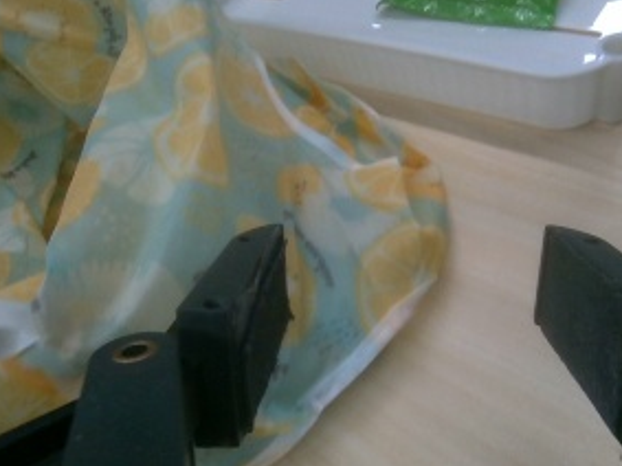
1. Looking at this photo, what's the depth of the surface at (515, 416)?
About 15.5 centimeters.
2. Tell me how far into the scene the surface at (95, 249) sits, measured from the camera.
Estimated at 13.4 centimeters.
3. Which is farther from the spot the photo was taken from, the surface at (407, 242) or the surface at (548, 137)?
The surface at (548, 137) is deeper.
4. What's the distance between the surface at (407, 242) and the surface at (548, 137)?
Estimated: 9.2 centimeters.
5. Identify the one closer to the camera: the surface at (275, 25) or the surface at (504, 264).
Looks like the surface at (504, 264).
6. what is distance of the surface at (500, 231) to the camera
About 19.3 centimeters from the camera.
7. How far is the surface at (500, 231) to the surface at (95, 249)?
Somewhere around 14.8 centimeters.
